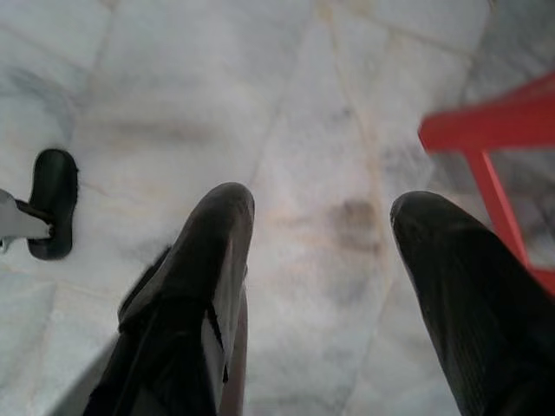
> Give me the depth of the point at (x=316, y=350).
~68.1 cm
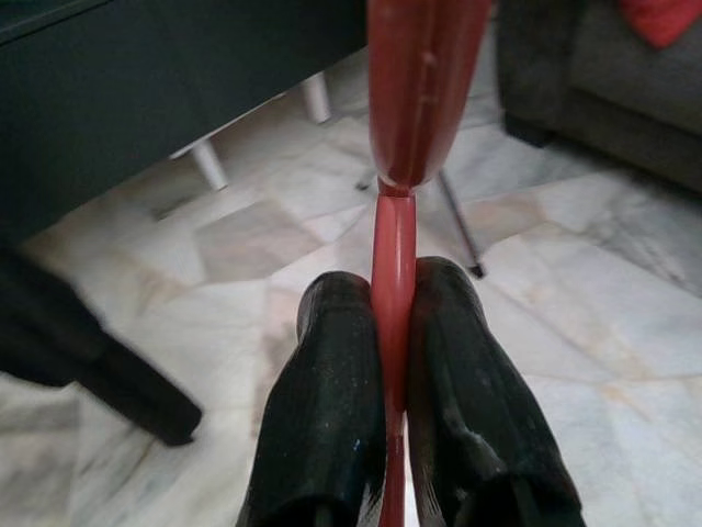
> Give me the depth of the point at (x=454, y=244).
~104.2 cm
